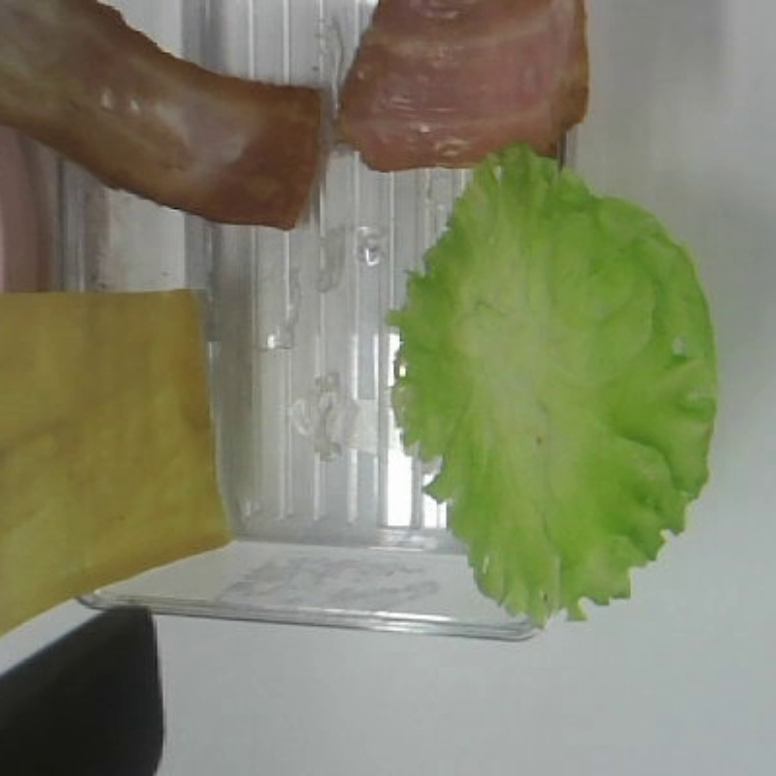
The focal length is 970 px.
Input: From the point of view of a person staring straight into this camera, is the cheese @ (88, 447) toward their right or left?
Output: right
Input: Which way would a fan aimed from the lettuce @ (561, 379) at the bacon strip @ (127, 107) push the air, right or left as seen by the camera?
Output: left
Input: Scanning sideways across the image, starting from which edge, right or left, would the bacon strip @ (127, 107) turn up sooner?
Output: left
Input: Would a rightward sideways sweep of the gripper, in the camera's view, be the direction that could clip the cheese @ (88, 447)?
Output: no
